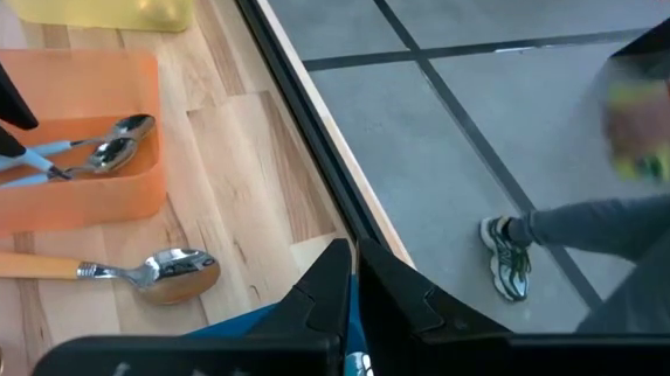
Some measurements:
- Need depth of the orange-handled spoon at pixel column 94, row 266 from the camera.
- 26.0cm or so.
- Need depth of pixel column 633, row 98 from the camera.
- 211.2cm or so.
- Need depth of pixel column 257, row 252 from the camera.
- 30.0cm or so.
